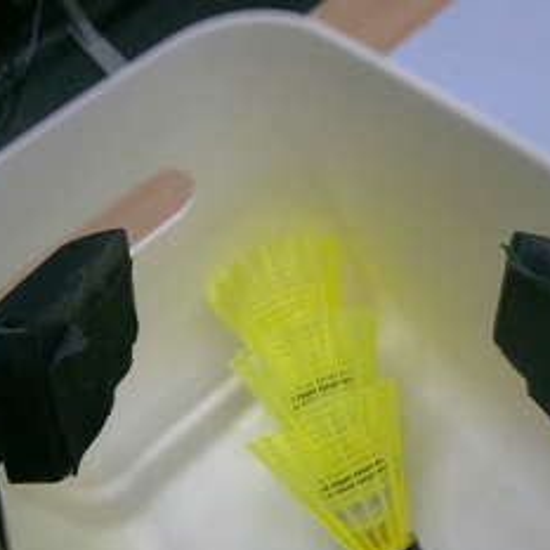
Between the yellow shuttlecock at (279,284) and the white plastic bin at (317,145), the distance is 6.3 cm.
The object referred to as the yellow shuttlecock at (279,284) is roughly 5.8 cm long.
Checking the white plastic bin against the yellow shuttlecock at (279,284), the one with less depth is the white plastic bin.
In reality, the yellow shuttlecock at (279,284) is 3.4 cm wide.
